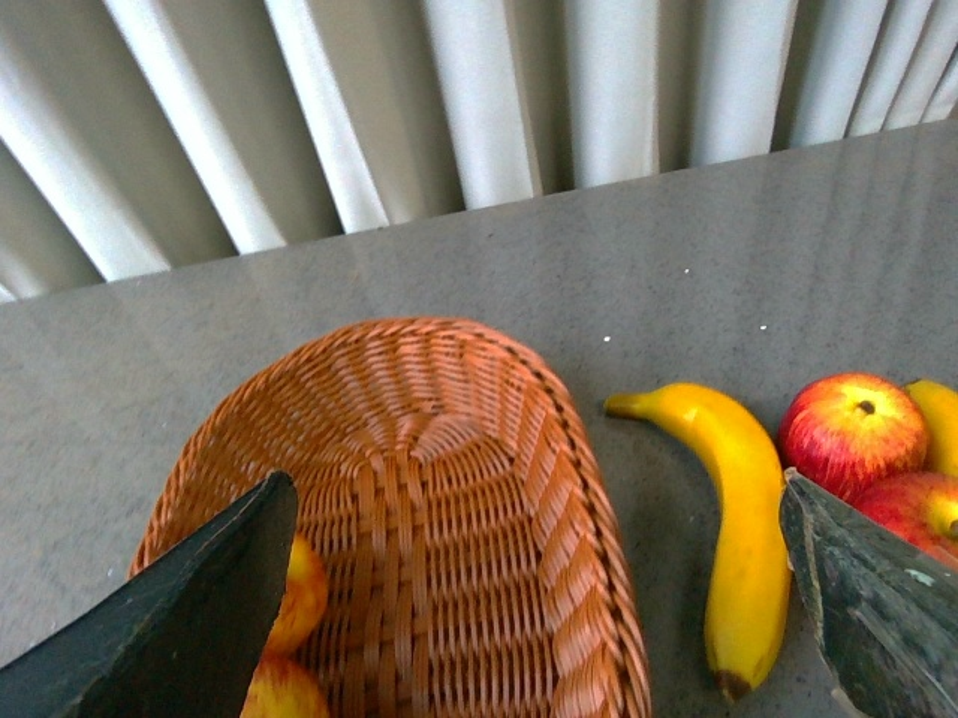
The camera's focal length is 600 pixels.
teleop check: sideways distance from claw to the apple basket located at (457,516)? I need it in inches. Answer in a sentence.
The off-center distance of the apple basket located at (457,516) from the gripper centerline is 0.8 inches to the left.

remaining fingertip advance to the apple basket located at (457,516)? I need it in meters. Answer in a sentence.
The forward distance from the fingertips along the approach axis to the apple basket located at (457,516) is 0.175 meters.

